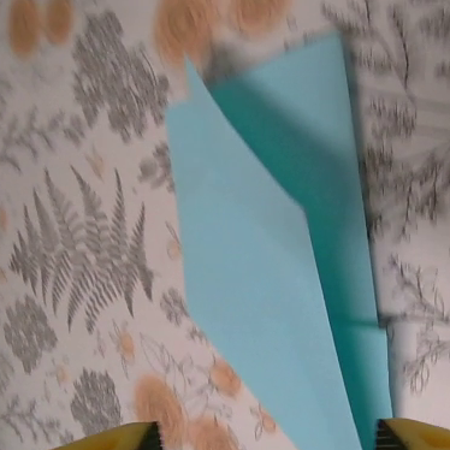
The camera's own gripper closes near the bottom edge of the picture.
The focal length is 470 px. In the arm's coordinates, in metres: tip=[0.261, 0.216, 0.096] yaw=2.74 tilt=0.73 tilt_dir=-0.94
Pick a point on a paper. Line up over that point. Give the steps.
Paper: at (265, 155)
Where the gripper would land: (420, 347)
Gap right in the picture ≈ -0.062 m
Gap up in the picture ≈ 0.070 m
Picture right, in the arm's axes = (cos(yaw), sin(yaw)) = (cos(2.74), sin(2.74)) = (-0.920, 0.391)
Picture up, in the arm's axes = (-sin(yaw), cos(yaw)) = (-0.391, -0.920)
Move = gap right × picture right + gap up × picture up = -0.062 × (-0.920, 0.391) + 0.070 × (-0.391, -0.920) = (0.030, -0.089) m
New position = tip + move = (0.261, 0.216) + (0.030, -0.089) = (0.291, 0.127) m
Distance to move = √(0.030² + (-0.089)²) = 0.094 m
Already lined up (within 0.02 m)? 0.094 ≥ 0.02, so no
